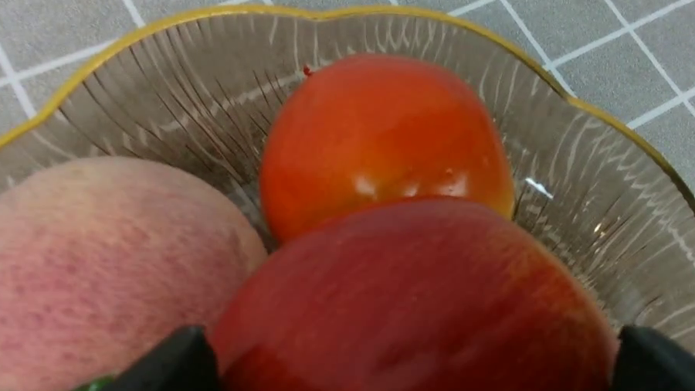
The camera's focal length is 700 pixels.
Query: Estimate the real-world distance between the spot at pixel (592, 19) and the spot at pixel (485, 335). In m, please.
Result: around 0.280 m
Query: Estimate the real-world distance between the spot at pixel (271, 14) and the spot at pixel (271, 203). In m, please.
Result: around 0.079 m
Query: Estimate the real-world distance between the spot at pixel (530, 331) and the spot at pixel (205, 151). In m, please.
Result: around 0.147 m
Query: Depth to the spot at pixel (367, 351), please. In m, please.
Result: around 0.099 m
Query: Could you check if the spot at pixel (592, 19) is closer to the camera than 0.1 m? Yes or no?
Result: no
